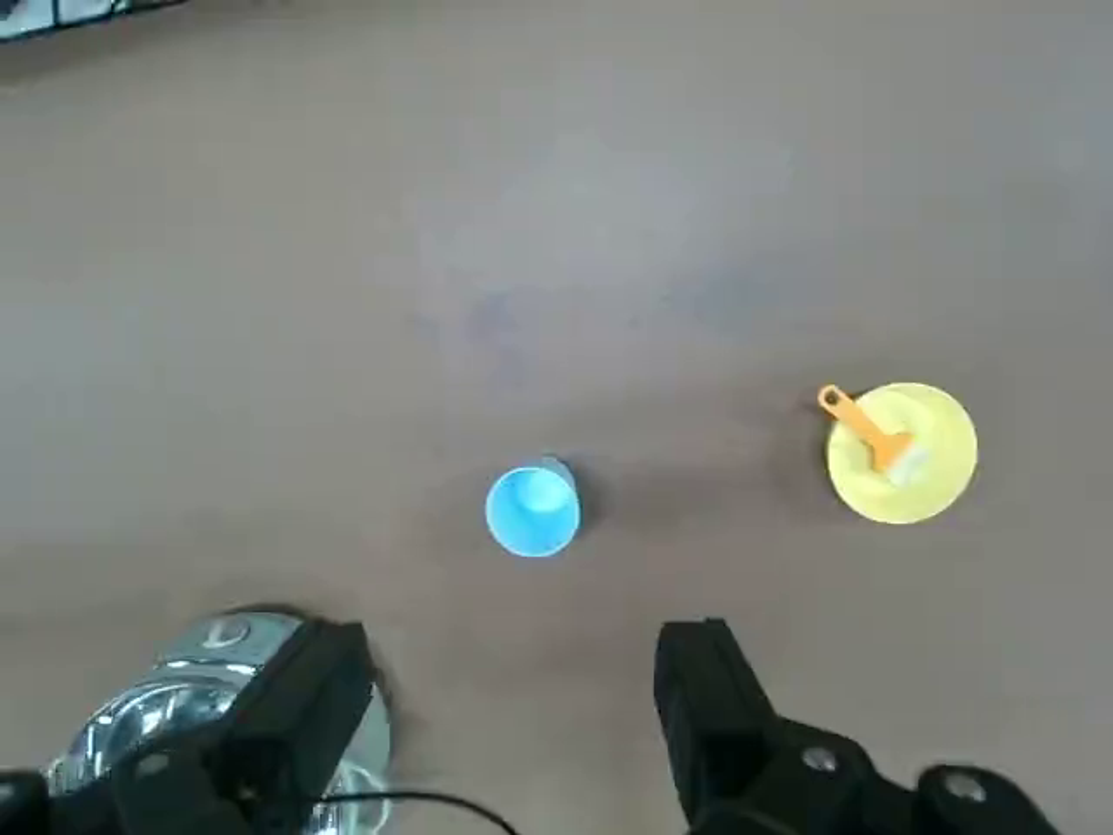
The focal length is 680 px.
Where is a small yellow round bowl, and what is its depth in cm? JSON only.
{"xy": [922, 409], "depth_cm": 57.6}
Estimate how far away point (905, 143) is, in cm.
55.0
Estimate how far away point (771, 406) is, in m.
0.60
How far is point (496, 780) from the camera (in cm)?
68.9
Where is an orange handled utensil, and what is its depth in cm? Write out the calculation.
Location: (898, 456)
Endpoints: (821, 388), (913, 470)
Span in pixels = sqrt((913 - 821)^2 + (470 - 388)^2) = 123 px
Actual span ≈ 11.2 cm
Depth = focal length * actual span / span in pixels = 680 * 11.2 / 123 = 61.9 cm
